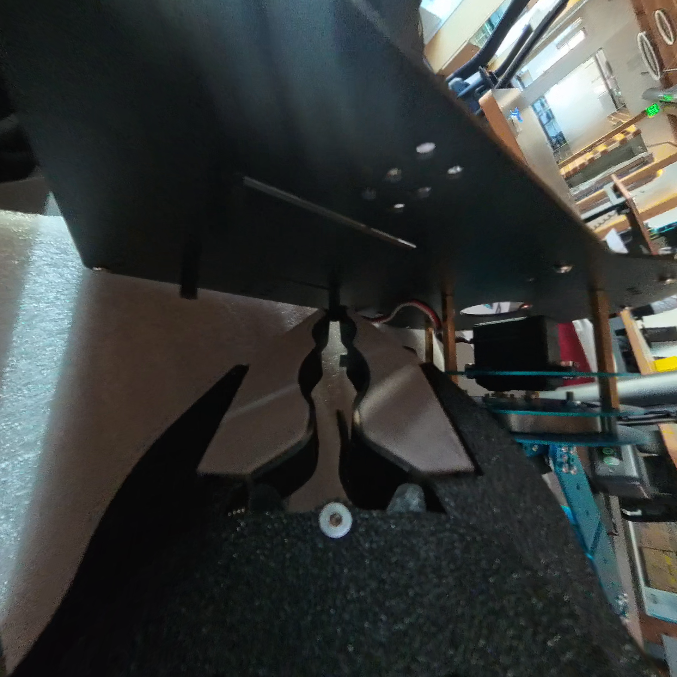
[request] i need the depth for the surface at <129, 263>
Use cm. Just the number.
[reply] 10.5
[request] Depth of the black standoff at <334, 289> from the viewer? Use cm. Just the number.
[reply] 12.9
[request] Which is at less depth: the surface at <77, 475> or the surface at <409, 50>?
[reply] surface at <409, 50>
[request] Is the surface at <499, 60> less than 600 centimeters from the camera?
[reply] Yes
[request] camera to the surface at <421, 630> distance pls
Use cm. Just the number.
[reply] 4.0
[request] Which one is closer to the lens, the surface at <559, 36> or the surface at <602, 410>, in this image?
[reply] surface at <602, 410>
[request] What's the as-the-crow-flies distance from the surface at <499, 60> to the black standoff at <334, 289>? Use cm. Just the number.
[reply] 444.3
